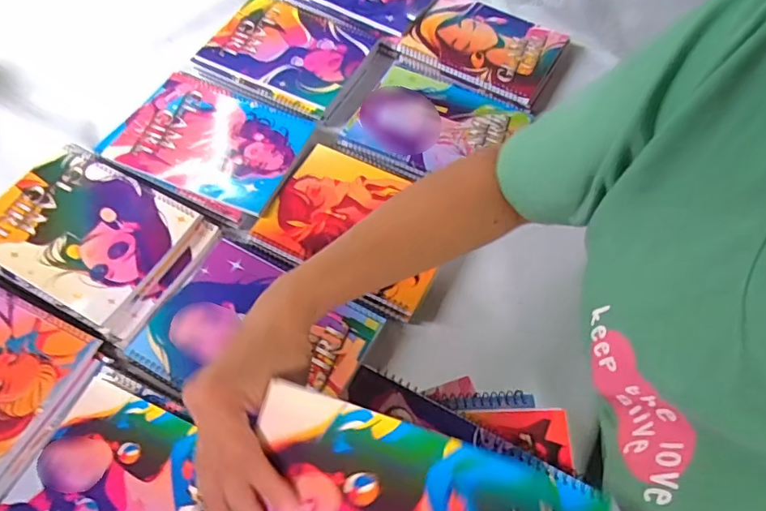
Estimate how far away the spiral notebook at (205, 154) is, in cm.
57.9
